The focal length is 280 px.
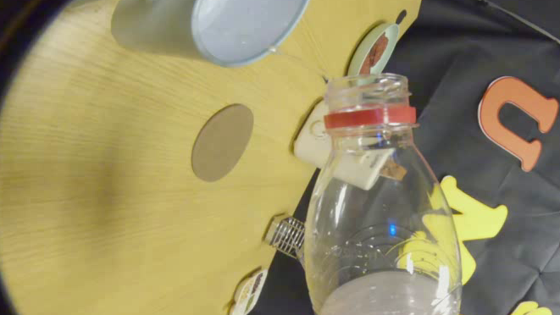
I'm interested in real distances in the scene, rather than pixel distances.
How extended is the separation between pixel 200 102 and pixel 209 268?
34.3cm

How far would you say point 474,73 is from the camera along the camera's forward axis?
2.392ft

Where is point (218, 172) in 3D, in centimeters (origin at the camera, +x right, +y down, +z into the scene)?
(-9.1, 2.1, 39.9)

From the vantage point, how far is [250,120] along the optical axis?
15.97 inches

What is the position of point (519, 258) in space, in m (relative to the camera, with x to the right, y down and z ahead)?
(0.819, 0.393, 0.639)

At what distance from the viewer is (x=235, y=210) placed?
484 millimetres

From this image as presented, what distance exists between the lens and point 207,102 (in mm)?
319

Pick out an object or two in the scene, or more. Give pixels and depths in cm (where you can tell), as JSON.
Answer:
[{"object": "wooden table", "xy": [120, 256]}, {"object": "white block", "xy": [312, 140], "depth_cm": 50.5}, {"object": "white tag", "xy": [247, 295], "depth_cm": 65.7}, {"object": "clear plastic bottle", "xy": [383, 248]}, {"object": "metal clip", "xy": [287, 235], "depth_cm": 62.2}, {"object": "pale mug-shaped cup", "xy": [222, 7]}]

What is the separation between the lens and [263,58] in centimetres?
35.5

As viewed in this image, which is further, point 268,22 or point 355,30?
point 355,30

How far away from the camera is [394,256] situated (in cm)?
7.5

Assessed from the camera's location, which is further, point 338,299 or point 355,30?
point 355,30

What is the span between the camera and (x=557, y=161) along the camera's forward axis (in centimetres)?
62.8

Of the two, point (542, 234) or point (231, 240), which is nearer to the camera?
point (231, 240)

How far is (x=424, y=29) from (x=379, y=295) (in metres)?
1.03

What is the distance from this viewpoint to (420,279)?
0.236ft

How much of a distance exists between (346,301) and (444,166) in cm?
80.7

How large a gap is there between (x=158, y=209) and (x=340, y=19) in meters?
0.43
